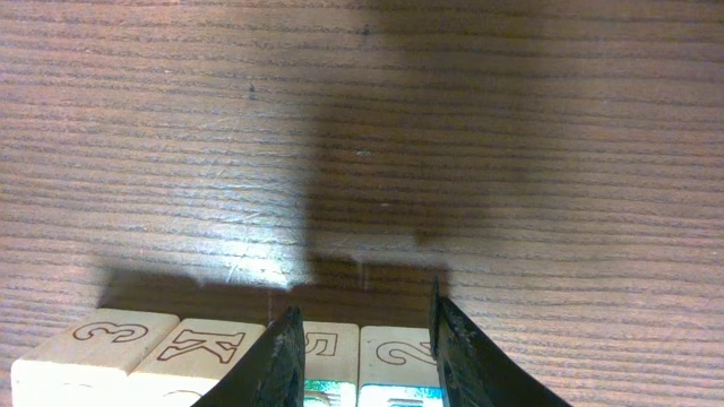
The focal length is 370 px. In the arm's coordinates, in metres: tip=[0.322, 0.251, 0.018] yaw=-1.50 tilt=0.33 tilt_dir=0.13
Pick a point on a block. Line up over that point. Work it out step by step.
Block: at (71, 373)
Where the gripper would land: (360, 298)
Offset right in the image ≈ -0.076 m
Offset up in the image ≈ -0.012 m
Image right, in the arm's axes = (cos(yaw), sin(yaw)) = (cos(-1.50), sin(-1.50)) = (0.071, -0.997)
Image up, in the arm's axes = (-sin(yaw), cos(yaw)) = (0.997, 0.071)
Move = offset right × image right + offset up × image up = -0.076 × (0.071, -0.997) + (-0.012) × (0.997, 0.071) = (-0.017, 0.075) m
New position = tip + move = (0.322, 0.251) + (-0.017, 0.075) = (0.305, 0.326) m
Length of the move = √((-0.017)² + 0.075²) = 0.077 m
Already lined up (within 0.02 m)? 0.077 ≥ 0.02, so no
